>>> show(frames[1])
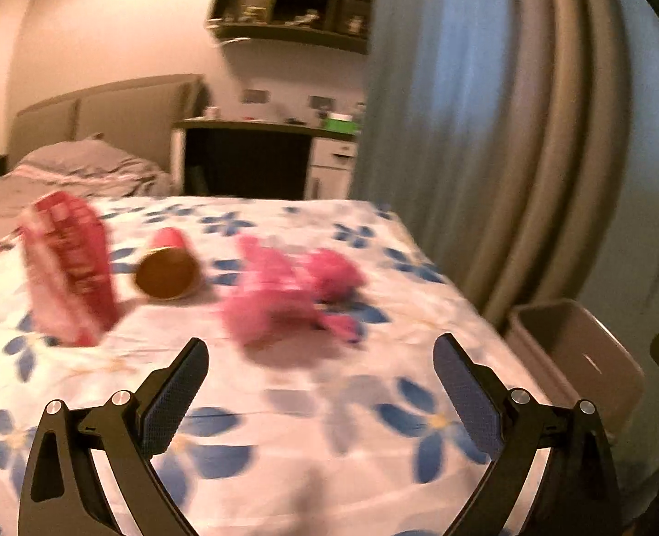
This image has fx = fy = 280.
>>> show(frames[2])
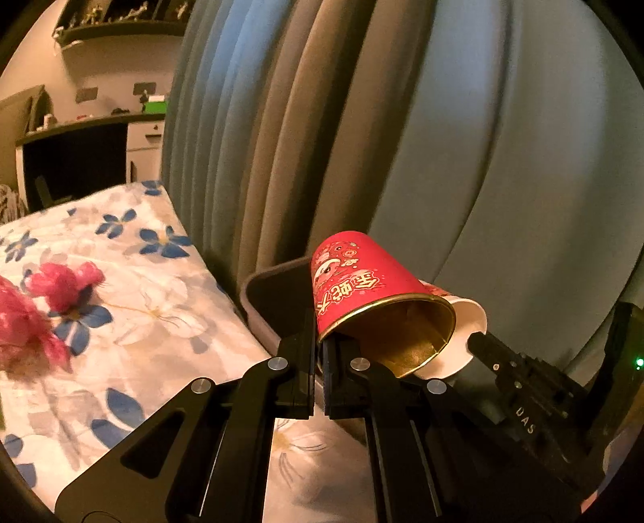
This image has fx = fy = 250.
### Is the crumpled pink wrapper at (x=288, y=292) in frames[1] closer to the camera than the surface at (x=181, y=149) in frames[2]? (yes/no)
yes

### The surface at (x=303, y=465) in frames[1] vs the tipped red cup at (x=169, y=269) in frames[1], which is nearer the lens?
the surface at (x=303, y=465) in frames[1]

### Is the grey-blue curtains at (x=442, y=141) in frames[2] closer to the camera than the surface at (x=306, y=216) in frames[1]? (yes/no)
yes

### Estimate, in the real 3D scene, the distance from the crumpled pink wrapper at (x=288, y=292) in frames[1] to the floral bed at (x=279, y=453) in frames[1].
~12.8 centimeters

